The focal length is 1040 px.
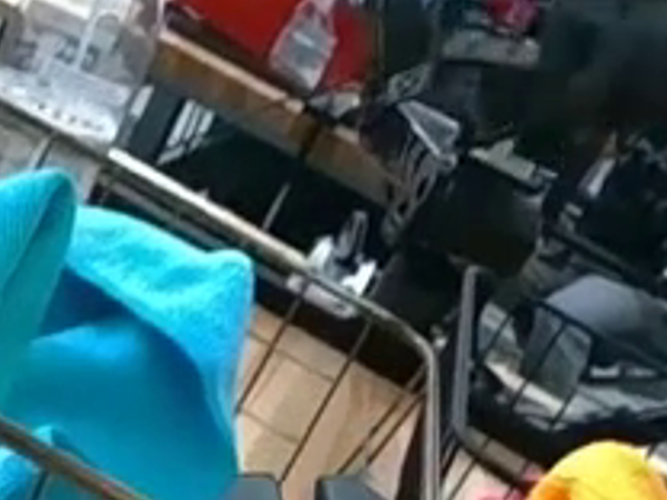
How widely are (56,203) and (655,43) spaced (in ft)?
1.117

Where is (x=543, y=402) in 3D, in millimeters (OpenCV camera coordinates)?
(152, 114, 780)

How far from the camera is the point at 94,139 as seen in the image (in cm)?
58.5

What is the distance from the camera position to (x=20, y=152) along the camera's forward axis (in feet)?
1.889

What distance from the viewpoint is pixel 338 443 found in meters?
0.602

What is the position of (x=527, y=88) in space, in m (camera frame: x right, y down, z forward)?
(0.099, -0.084, 0.574)

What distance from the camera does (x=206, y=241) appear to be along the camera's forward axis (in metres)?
0.759

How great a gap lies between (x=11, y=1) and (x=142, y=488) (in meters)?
1.226

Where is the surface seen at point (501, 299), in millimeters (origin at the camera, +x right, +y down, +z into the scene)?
(114, 36, 741)

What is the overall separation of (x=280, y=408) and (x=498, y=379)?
0.228 m

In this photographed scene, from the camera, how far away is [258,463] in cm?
52.8

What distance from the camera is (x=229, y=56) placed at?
1909 mm

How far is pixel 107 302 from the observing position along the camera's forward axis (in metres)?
0.346

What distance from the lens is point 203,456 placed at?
0.320 m

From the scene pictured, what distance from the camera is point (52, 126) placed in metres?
0.552
